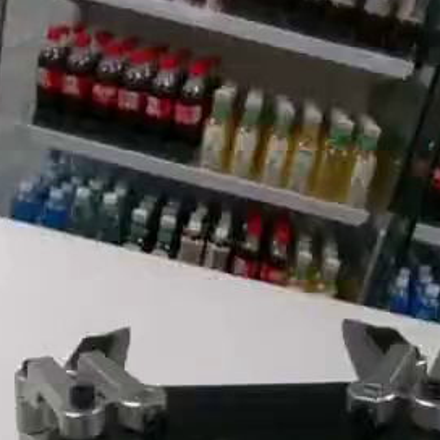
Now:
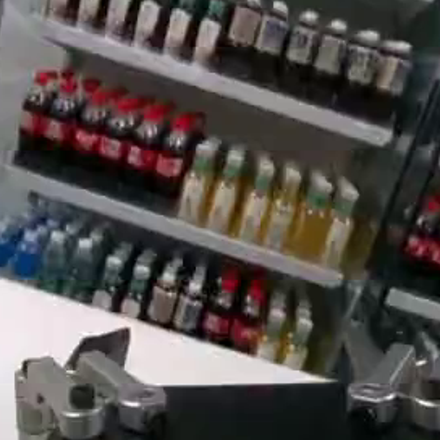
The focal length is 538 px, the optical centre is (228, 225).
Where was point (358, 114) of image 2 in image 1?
[378, 47]
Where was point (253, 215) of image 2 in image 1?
[275, 159]
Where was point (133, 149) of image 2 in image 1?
[151, 100]
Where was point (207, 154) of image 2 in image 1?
[226, 99]
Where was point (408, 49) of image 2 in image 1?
out of view
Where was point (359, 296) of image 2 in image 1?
[386, 233]
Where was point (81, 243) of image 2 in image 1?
[106, 197]
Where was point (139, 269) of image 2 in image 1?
[165, 219]
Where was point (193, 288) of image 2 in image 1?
[219, 235]
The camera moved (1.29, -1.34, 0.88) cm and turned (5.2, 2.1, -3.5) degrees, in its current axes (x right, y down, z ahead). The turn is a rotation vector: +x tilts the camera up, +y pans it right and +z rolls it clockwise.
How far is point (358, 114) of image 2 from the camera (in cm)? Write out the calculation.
Same point in image 1: (378, 47)
Lens distortion: small
Without the rotation = (378, 47) rotated by (-5.2, -2.1, 3.5) degrees = (362, 110)
Parallax in x = 362 − 358 = 4 px, too small to triangulate
Estimated depth ≈ 129.4 cm
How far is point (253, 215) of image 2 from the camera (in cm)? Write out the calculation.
Same point in image 1: (275, 159)
Lens distortion: small
Without the rotation = (275, 159) rotated by (-5.2, -2.1, 3.5) degrees = (257, 211)
Parallax in x = 257 − 253 = 4 px, too small to triangulate
Estimated depth ≈ 130.9 cm
